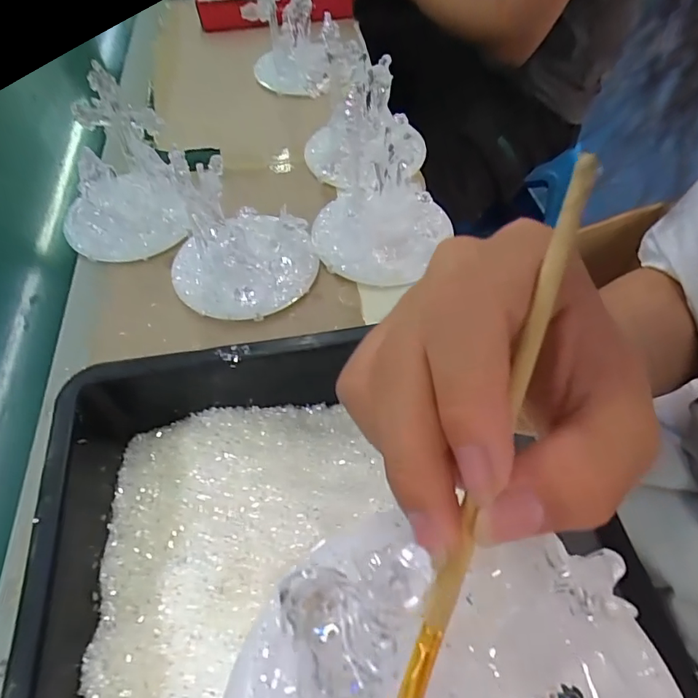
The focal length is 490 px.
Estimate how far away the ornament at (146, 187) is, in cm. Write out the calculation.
Opposite edges: (98, 62), (85, 257)
Physical size: about 17.6 cm
Size in pixels = sqrt((98 - 85)^2 + (257 - 62)^2) = 195 px
Distance from the camera = focal length * physical size / size in pixels = 490 * 17.6 / 195 = 44.2 cm
